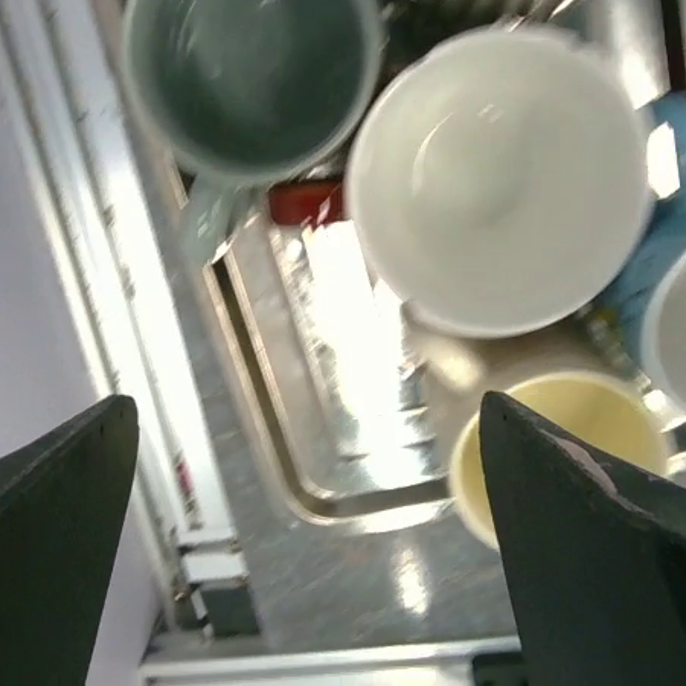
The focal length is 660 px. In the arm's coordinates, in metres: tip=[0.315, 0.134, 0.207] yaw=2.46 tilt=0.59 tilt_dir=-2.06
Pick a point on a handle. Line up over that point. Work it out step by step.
Handle: at (220, 205)
Where the gripper would land: (354, 242)
Error right in the image ≈ -0.049 m
Error up in the image ≈ 0.029 m
Image right, in the arm's axes = (cos(yaw), sin(yaw)) = (cos(2.46), sin(2.46)) = (-0.777, 0.630)
Image up, in the arm's axes = (-sin(yaw), cos(yaw)) = (-0.630, -0.777)
Move = error right × image right + error up × image up = -0.049 × (-0.777, 0.630) + 0.029 × (-0.630, -0.777) = (0.020, -0.053) m
New position = tip + move = (0.315, 0.134) + (0.020, -0.053) = (0.335, 0.081) m
Length of the move = √(0.020² + (-0.053)²) = 0.057 m
Lined up already (within 0.02 m)? 0.057 ≥ 0.02, so no
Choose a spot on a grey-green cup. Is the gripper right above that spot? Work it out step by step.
Grey-green cup: at (252, 26)
Where the gripper would land: (354, 242)
Error right in the image ≈ -0.050 m
Error up in the image ≈ 0.101 m
Image right, in the arm's axes = (cos(yaw), sin(yaw)) = (cos(2.46), sin(2.46)) = (-0.777, 0.630)
Image up, in the arm's axes = (-sin(yaw), cos(yaw)) = (-0.630, -0.777)
Move = error right × image right + error up × image up = -0.050 × (-0.777, 0.630) + 0.101 × (-0.630, -0.777) = (-0.025, -0.110) m
New position = tip + move = (0.315, 0.134) + (-0.025, -0.110) = (0.290, 0.024) m
Length of the move = √((-0.025)² + (-0.110)²) = 0.113 m
Lined up (within 0.02 m)? 0.113 ≥ 0.02, so no
